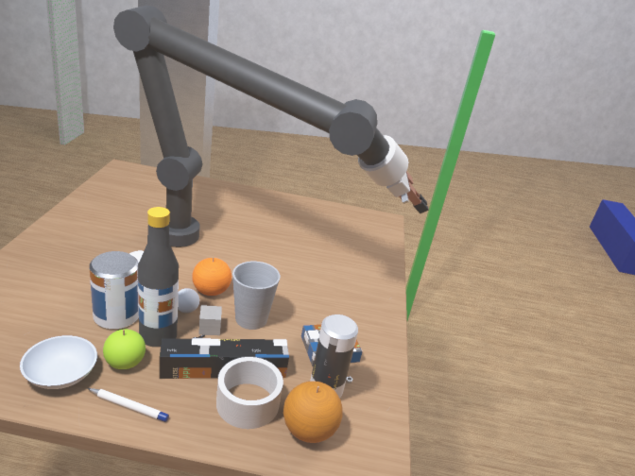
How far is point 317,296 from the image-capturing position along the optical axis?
1.040 metres

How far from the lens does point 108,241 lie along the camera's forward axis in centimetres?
109.0

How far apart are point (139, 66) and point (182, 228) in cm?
32.6

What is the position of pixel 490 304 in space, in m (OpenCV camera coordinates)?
(0.837, 0.321, 2.590)

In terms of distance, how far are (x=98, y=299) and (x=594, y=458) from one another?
5.905 feet

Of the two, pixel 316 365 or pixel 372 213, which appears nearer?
pixel 316 365

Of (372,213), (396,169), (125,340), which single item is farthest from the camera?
(372,213)

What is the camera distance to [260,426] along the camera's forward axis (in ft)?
2.476

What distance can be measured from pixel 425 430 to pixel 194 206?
3.826 feet

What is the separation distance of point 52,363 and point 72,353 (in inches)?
1.15

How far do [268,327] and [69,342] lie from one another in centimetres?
31.8

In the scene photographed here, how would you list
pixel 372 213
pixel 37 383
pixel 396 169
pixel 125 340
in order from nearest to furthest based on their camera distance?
1. pixel 37 383
2. pixel 125 340
3. pixel 396 169
4. pixel 372 213

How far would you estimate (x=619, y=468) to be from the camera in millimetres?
1853

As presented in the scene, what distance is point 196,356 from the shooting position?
79.1 centimetres

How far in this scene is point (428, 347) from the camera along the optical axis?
2250 millimetres

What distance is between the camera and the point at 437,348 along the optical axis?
2.249 metres

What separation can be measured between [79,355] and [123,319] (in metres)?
0.088

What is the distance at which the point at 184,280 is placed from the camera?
101.6 centimetres

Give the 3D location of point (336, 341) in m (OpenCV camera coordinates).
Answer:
(0.027, 0.144, 0.747)

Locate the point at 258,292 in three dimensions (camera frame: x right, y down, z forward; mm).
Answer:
(-96, 89, 874)

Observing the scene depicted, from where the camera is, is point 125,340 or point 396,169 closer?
point 125,340

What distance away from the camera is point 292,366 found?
0.866 m

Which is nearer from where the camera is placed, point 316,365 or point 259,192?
point 316,365
